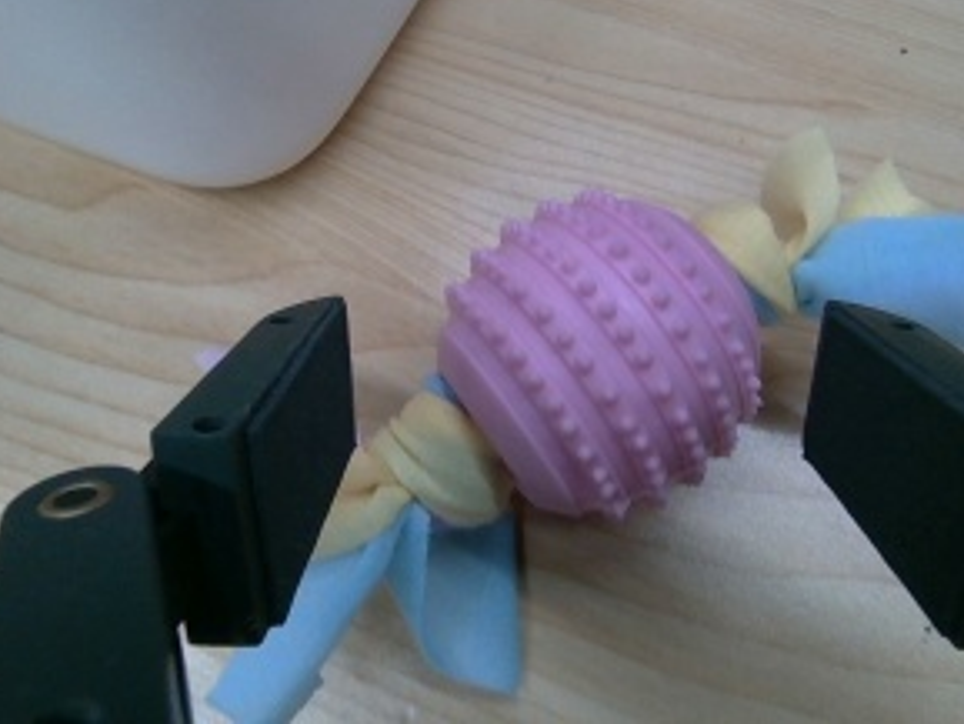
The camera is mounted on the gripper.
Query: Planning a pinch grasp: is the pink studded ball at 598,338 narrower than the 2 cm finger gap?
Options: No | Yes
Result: No
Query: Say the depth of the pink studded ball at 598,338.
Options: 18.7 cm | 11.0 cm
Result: 11.0 cm
